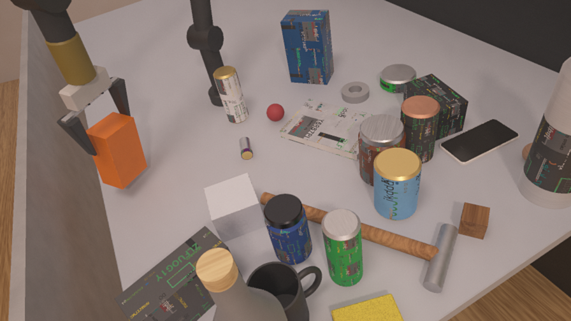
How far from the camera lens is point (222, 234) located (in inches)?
26.25

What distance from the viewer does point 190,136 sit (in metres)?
0.924

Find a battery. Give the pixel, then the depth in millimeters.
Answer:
(245, 148), 818 millimeters

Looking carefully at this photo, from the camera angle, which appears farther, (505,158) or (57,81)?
(57,81)

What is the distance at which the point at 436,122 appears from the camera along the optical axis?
678 millimetres

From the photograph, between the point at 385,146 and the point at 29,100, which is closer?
the point at 385,146

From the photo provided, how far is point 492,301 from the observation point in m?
1.165

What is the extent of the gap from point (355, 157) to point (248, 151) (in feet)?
0.743

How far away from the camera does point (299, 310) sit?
0.503m

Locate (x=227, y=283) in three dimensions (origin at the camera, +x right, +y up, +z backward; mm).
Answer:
(-45, -97, -297)

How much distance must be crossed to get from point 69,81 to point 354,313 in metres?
0.569

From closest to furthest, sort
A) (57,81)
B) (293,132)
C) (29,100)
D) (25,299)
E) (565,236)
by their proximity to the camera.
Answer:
(25,299)
(565,236)
(293,132)
(29,100)
(57,81)

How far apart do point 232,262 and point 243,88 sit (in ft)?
2.606

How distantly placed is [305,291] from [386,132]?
291 mm

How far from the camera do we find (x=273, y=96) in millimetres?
989

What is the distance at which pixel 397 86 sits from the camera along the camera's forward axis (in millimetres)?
893

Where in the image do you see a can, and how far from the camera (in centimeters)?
(420, 125), 66.7 centimeters

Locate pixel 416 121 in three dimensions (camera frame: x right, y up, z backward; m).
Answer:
(0.229, 0.069, -0.664)

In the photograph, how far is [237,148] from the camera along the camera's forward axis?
2.832 feet
